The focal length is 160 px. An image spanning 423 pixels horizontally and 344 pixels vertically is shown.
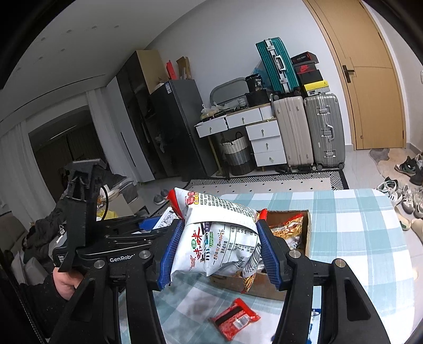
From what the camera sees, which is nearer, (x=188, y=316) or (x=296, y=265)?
(x=296, y=265)

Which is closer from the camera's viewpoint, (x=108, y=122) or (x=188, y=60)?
(x=188, y=60)

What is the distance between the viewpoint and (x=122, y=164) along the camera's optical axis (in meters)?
3.437

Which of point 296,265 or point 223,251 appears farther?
point 223,251

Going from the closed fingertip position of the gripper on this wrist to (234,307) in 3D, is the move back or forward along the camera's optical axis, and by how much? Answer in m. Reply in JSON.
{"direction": "forward", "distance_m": 0.127}

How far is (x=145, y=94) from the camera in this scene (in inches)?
93.66

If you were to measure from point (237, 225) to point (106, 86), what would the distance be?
14.972 feet

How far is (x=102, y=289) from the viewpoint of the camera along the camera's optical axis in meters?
0.045

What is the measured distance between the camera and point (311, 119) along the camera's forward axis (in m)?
1.425

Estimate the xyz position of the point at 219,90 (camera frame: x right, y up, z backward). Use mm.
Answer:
(8, 1401, -2203)

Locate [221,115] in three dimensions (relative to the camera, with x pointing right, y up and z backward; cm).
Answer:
(3.8, 89.1, -201.4)

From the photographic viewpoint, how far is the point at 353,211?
14.82 inches

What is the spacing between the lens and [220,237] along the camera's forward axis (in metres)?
0.106

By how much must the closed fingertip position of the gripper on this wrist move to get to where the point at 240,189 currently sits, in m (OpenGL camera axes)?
(0.250, -0.046, -1.769)

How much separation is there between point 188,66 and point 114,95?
6.376ft

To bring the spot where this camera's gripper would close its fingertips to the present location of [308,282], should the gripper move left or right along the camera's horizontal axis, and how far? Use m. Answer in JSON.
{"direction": "right", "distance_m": 0.038}

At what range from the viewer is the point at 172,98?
2.074 m

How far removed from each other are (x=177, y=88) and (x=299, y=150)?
1.882 meters

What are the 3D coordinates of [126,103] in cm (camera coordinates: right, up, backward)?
(-193.1, 166.7, -270.5)

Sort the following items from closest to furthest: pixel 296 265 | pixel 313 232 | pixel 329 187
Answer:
pixel 296 265
pixel 313 232
pixel 329 187

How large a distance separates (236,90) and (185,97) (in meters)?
0.760

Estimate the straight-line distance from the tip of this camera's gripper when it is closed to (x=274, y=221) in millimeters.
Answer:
299

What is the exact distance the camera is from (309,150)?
1609mm

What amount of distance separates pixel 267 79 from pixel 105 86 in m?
3.773

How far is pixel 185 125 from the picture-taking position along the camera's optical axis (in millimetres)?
2211

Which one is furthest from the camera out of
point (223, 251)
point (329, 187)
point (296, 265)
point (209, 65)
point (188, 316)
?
point (209, 65)

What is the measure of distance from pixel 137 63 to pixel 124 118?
1283 mm
